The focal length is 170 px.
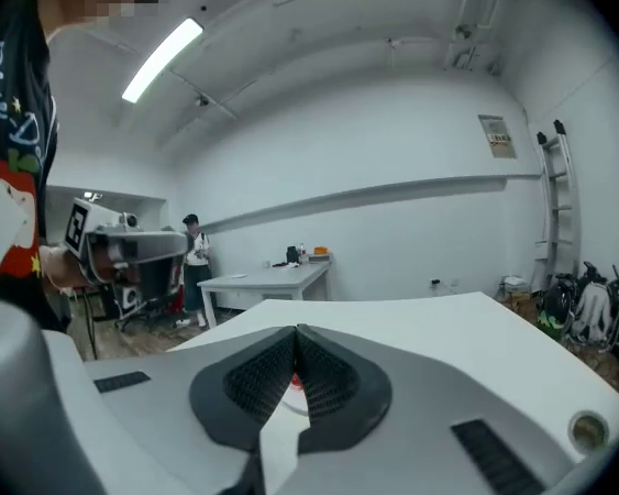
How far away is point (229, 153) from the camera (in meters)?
2.15

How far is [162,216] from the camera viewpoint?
2.54m

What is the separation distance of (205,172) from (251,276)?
7.144ft

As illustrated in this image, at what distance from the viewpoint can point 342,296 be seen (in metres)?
1.95

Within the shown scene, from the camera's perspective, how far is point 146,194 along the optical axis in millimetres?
2093

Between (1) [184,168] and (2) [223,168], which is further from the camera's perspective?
(1) [184,168]

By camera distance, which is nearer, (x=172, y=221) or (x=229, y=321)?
(x=229, y=321)

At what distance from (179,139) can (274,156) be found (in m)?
2.11

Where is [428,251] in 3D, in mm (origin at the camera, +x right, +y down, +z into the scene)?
(1289, 48, 1616)

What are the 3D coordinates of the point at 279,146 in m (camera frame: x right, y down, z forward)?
(-0.365, -1.289, 1.896)

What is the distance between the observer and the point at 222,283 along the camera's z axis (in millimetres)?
1247

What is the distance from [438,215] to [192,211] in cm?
358.7

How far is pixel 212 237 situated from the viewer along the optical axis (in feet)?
8.20

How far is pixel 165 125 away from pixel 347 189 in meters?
3.24

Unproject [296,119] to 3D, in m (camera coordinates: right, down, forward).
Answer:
(-0.144, -1.634, 1.790)

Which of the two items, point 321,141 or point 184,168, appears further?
point 184,168

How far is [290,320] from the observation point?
1.649 feet

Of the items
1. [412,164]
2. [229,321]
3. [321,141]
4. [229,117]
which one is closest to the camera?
[229,321]

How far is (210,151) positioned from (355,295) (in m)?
3.12

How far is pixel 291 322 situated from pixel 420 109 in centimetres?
237.7

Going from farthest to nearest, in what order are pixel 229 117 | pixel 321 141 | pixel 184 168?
1. pixel 184 168
2. pixel 229 117
3. pixel 321 141

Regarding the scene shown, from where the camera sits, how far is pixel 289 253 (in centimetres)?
187.3

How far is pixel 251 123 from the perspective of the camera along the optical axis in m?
1.99
